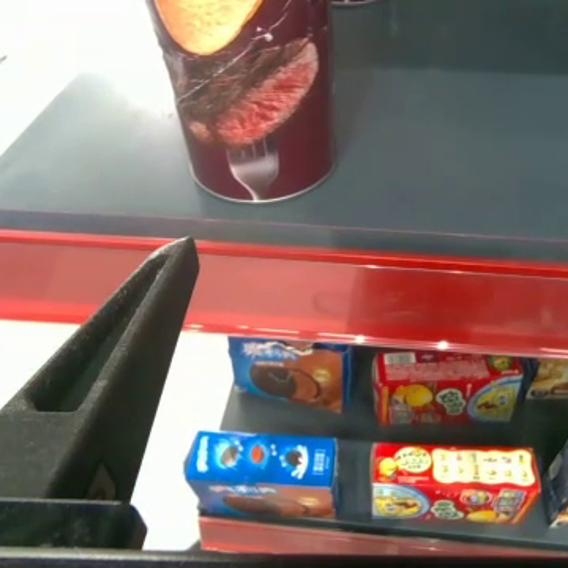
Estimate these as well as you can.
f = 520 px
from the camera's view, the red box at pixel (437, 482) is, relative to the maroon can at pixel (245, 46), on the right.
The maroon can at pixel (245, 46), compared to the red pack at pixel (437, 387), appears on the left side in the image.
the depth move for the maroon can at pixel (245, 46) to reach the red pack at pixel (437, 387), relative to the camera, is farther
